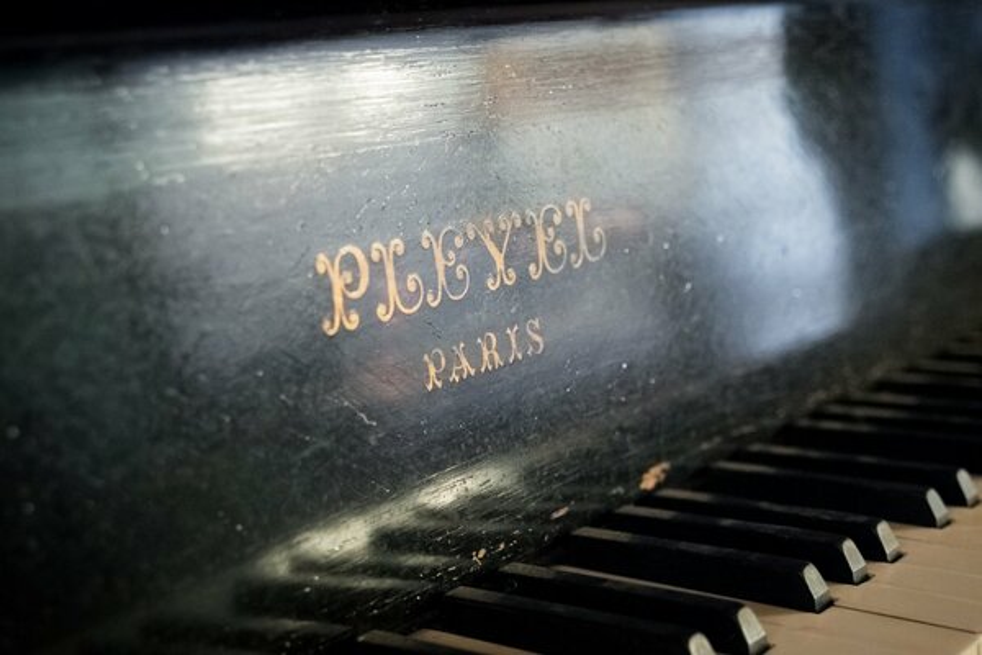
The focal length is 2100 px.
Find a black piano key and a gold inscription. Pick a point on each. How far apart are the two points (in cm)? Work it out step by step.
Black piano key: at (702, 567), depth ≈ 60.8 cm
Gold inscription: at (459, 271), depth ≈ 60.7 cm
Offset in the image plane ≈ 11.1 cm
Depth offset = 60.8 - 60.7 = 0.1 cm
Total distance = √(offset in the image plane² + depth offset²) = √(11.1² + 0.1²) = 11.1 cm
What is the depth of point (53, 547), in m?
0.51
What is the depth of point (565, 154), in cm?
64.5
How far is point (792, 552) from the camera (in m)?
0.62
